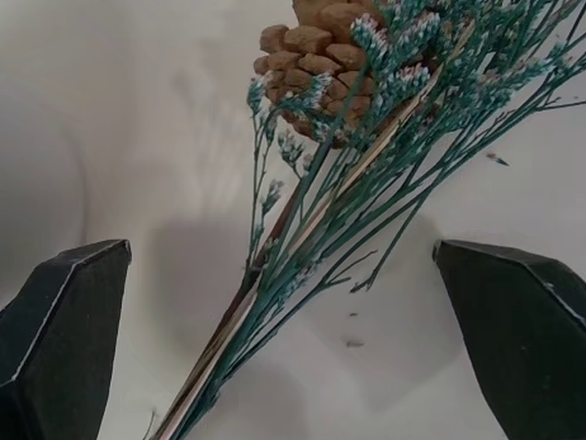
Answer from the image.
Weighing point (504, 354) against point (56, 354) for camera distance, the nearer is point (56, 354).
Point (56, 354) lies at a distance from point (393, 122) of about 6.9 cm.
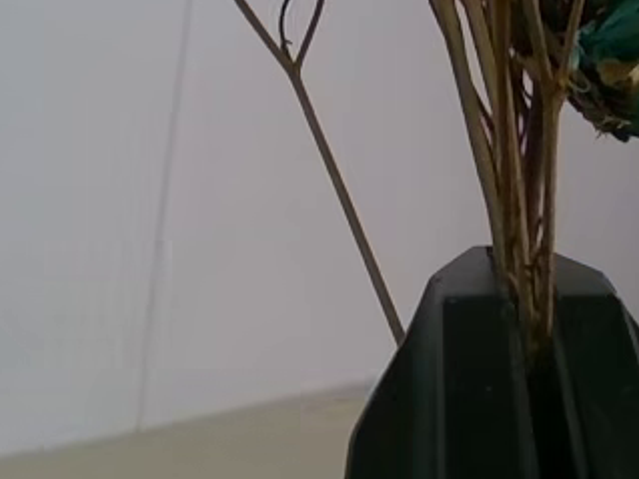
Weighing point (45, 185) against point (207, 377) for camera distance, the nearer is point (45, 185).
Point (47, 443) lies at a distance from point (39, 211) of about 16.3 cm.
